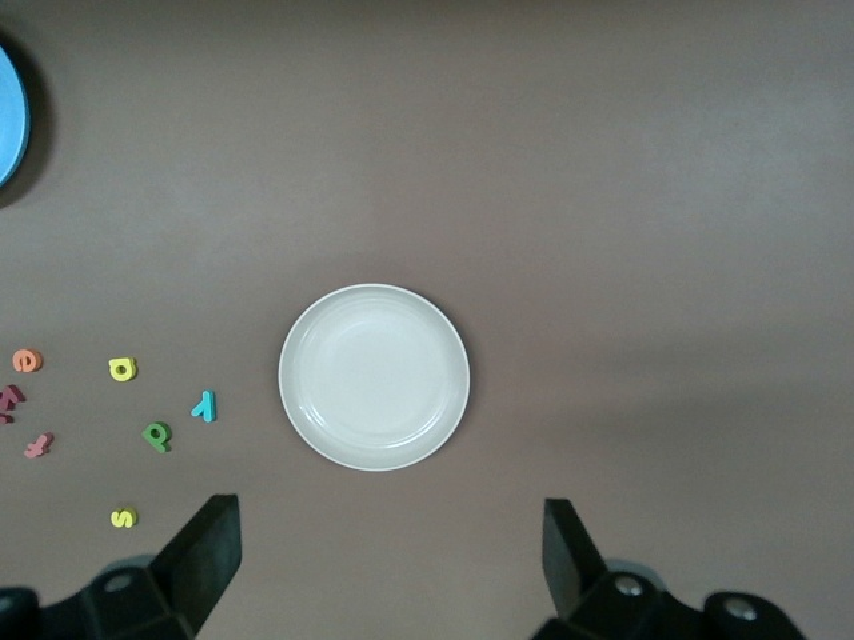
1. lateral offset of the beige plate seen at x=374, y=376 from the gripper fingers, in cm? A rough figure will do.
5 centimeters left
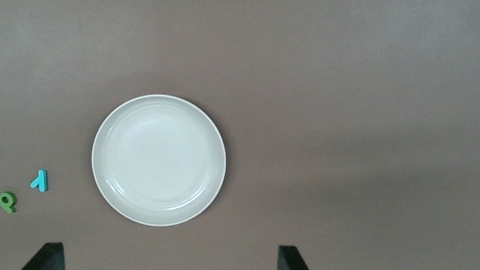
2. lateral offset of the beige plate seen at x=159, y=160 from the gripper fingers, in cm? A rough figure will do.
4 centimeters left
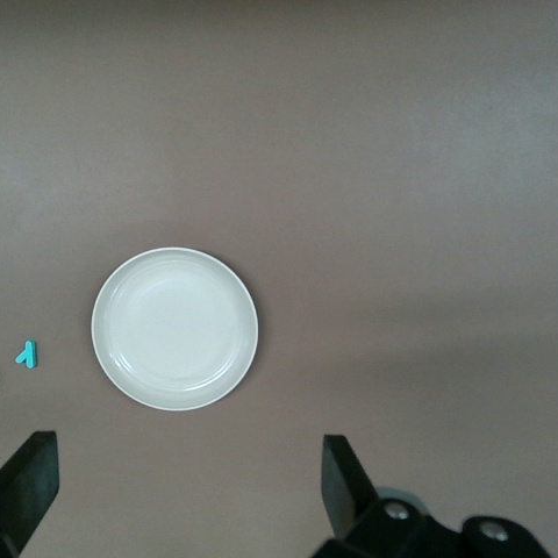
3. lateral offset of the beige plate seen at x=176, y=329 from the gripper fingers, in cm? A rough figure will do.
4 centimeters left
